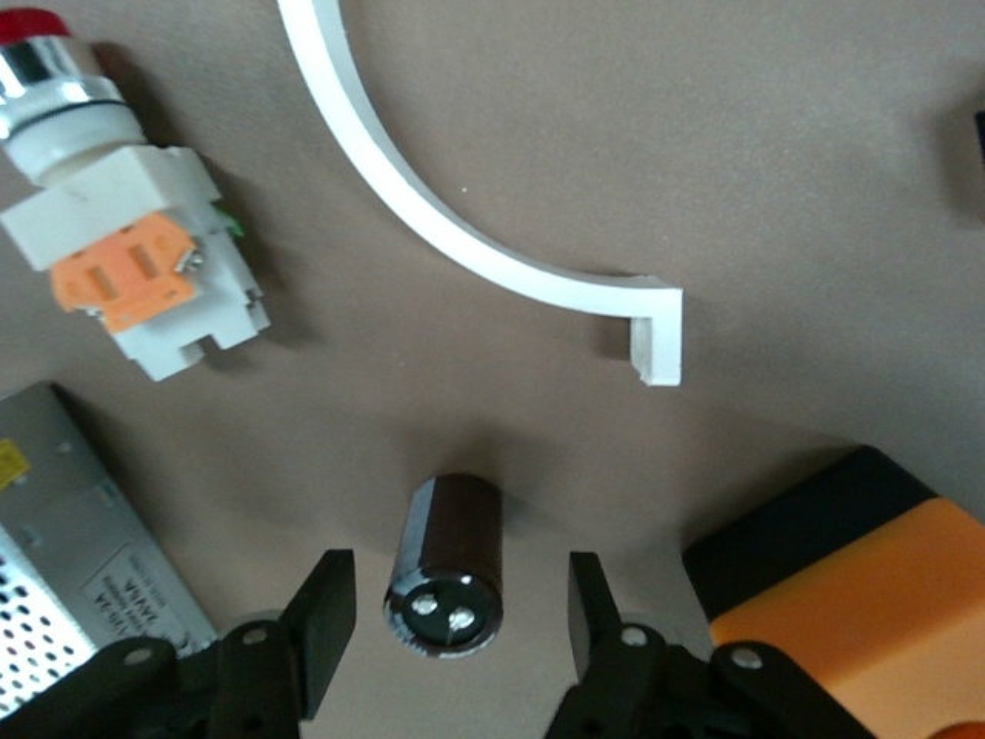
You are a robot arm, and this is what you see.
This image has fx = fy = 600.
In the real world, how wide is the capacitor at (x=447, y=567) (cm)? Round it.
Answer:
3 cm
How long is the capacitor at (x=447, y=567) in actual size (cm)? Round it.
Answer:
5 cm
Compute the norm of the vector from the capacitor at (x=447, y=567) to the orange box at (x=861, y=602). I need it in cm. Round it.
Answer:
10 cm
